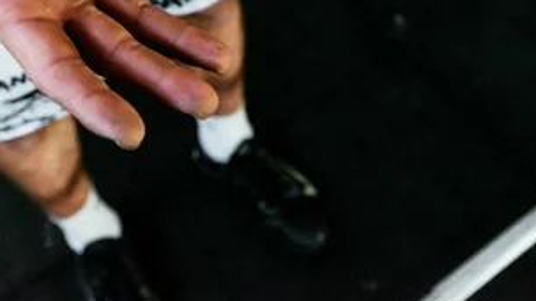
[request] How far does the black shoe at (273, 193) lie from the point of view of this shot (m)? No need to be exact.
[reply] Depth: 1.87 m.
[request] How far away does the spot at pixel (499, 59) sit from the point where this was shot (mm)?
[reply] Close to 2041 mm.
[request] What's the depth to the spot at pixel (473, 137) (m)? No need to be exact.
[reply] Close to 1.96 m.
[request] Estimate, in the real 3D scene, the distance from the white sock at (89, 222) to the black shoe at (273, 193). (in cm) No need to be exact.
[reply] roughly 26 cm
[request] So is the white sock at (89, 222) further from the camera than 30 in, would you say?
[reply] yes
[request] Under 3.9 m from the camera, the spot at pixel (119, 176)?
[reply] yes
